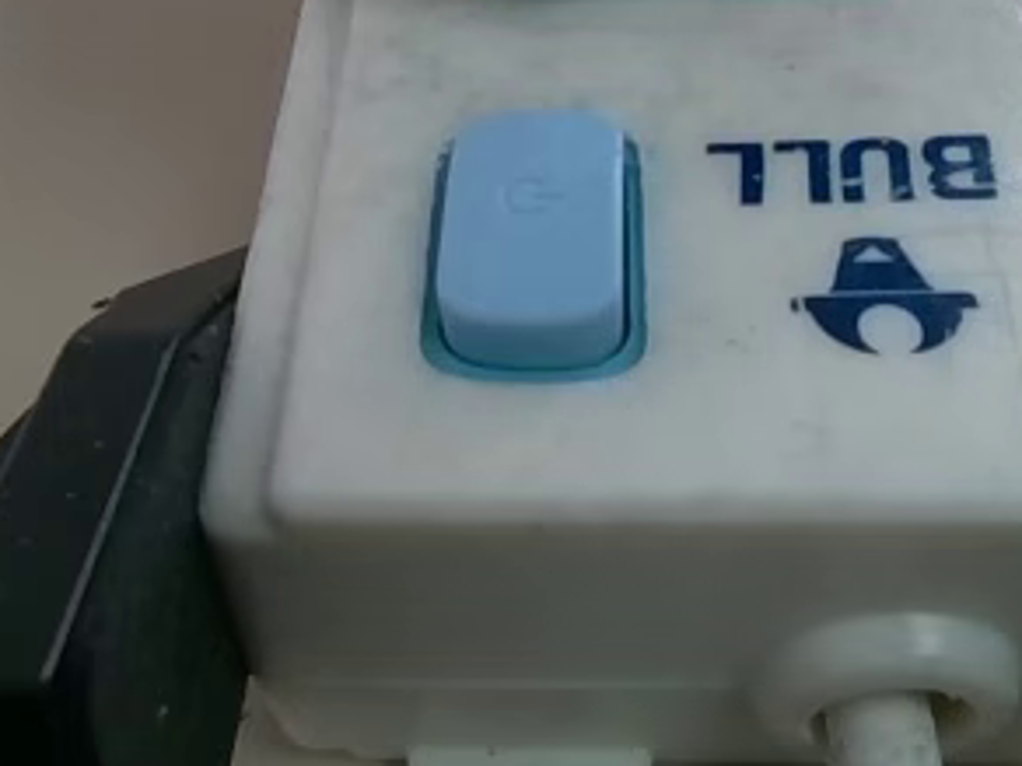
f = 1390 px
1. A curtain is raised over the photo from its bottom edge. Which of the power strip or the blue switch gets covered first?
the power strip
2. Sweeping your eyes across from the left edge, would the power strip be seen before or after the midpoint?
after
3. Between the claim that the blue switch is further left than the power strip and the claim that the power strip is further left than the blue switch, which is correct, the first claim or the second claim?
the first claim
